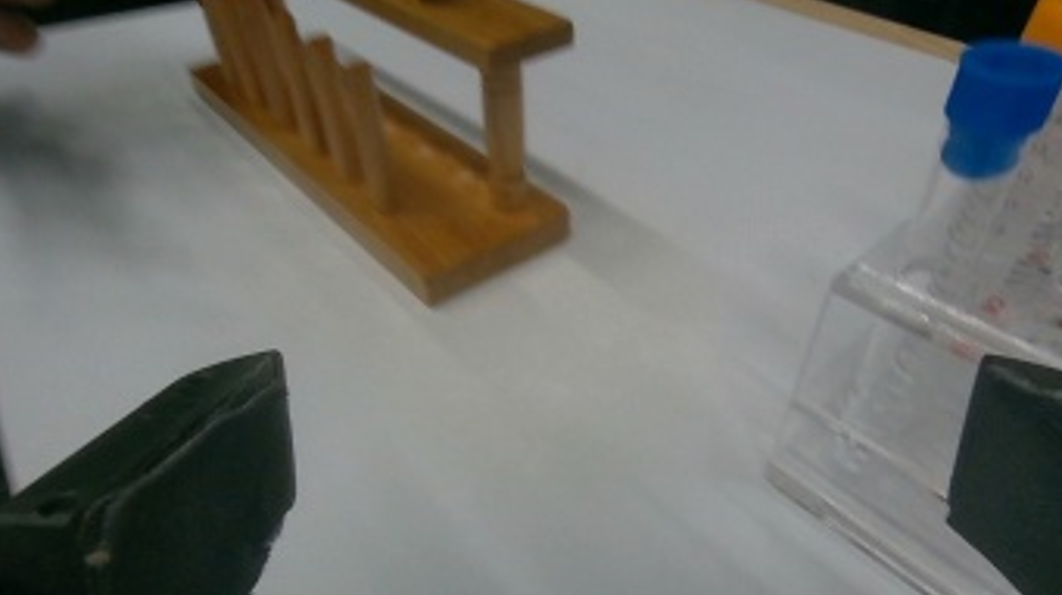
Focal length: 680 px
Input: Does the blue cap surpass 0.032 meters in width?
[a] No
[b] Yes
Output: a
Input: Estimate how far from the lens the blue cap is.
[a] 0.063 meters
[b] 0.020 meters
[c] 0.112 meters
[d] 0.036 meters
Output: c
